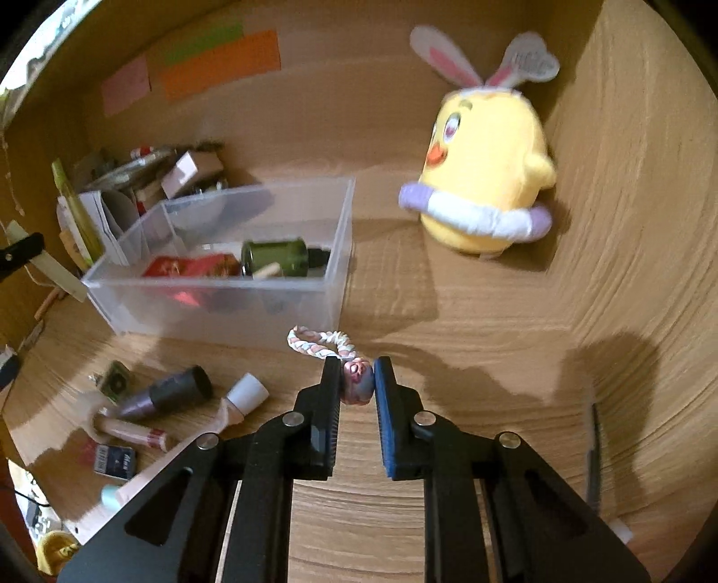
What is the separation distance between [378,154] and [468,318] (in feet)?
0.83

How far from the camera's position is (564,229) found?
0.21 m

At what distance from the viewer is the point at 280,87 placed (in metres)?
0.28

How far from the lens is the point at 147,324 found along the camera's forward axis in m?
0.21

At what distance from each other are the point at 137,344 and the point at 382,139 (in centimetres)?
38.2

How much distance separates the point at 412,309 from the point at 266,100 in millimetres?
334

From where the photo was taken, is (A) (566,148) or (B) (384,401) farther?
(A) (566,148)

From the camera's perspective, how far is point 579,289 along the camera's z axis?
189 millimetres

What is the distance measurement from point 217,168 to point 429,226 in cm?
32.2

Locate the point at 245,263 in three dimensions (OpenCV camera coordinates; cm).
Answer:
(-9.3, -3.0, 22.4)

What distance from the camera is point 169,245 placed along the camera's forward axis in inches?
12.05

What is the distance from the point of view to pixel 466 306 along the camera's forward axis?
8.99 inches

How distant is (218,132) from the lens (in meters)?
0.33

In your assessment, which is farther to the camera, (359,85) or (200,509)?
(359,85)

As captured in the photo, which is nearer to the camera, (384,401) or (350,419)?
(384,401)

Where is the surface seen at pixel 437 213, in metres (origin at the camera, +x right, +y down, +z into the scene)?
(0.069, -0.070, 0.215)

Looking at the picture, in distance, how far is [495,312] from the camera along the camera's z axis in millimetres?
221

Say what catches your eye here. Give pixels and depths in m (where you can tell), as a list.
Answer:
- box [225,296]: 0.165 m
- braided pastel cord [314,343]
